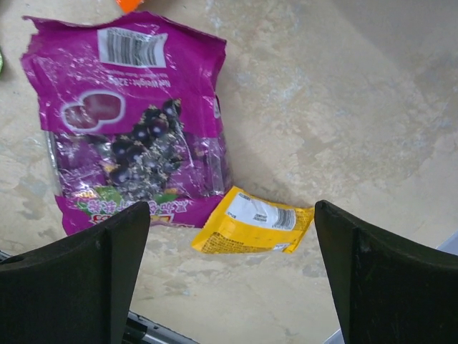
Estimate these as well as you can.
The side offset from the fingertips to the yellow-orange packet at (245, 223) works out to 0.4 inches right.
Taken left-right from the claw, the purple packet at (124, 98) is located 2.8 inches left.
Depth-wise, along the approach, the yellow-orange packet at (245, 223) lies in front of the fingers by 1.3 inches.
The range from the camera to the purple packet at (124, 98) is 7.3 inches.
